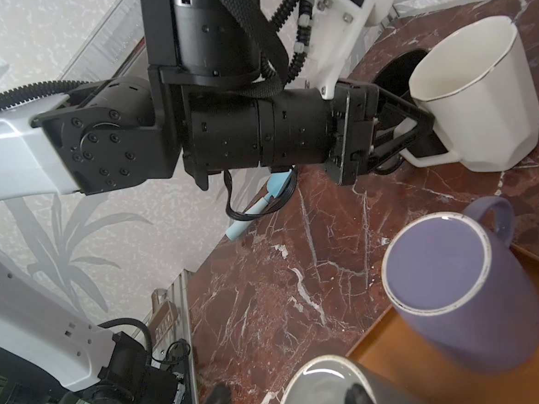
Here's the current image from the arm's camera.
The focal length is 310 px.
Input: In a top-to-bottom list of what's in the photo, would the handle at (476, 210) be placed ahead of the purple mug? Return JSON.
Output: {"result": "yes"}
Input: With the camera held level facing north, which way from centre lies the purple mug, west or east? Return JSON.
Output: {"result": "east"}
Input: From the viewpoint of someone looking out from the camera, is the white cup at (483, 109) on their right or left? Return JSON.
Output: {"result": "right"}
